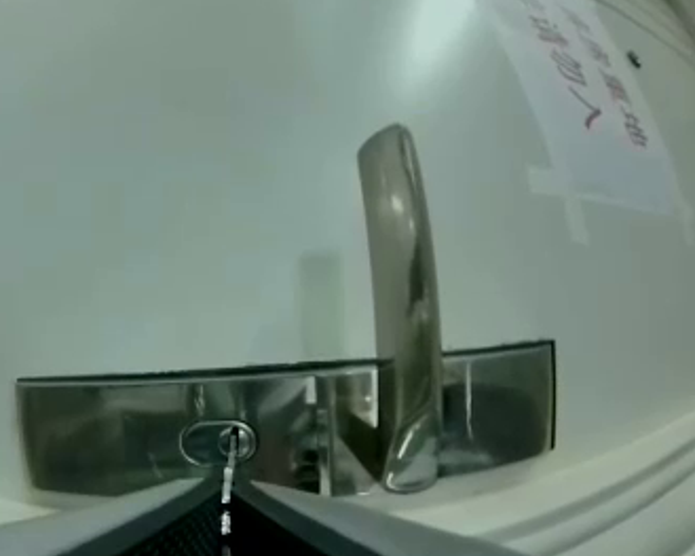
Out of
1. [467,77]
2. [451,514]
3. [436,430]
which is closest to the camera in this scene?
[436,430]

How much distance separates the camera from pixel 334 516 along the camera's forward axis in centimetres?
7.1

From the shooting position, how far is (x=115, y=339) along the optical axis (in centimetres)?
12.9

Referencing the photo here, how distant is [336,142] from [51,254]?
178mm

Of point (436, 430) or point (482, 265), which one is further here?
point (482, 265)

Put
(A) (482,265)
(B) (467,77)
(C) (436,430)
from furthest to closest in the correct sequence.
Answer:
(B) (467,77) > (A) (482,265) > (C) (436,430)

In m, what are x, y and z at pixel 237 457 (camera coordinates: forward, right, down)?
(0.131, -0.047, 0.086)

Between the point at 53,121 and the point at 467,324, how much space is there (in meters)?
0.29

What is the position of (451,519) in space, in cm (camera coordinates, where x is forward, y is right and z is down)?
(14.7, 6.3, 12.0)

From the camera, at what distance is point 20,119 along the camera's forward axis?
135 mm

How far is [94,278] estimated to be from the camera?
13.2 cm

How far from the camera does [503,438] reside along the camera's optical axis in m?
0.17

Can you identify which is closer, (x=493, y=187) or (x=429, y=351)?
(x=429, y=351)

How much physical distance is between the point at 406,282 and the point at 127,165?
0.16 meters

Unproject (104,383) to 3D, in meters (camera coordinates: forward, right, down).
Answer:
(0.116, -0.113, 0.051)

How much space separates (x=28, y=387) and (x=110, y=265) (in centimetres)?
8.4

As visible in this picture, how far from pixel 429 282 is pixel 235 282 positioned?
0.09 meters

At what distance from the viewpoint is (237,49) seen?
18.6 centimetres

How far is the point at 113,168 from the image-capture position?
0.482 ft

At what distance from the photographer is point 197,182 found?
159 mm

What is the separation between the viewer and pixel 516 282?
0.20 metres

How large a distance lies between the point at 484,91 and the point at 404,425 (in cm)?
23.7

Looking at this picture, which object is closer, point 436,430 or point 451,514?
point 436,430
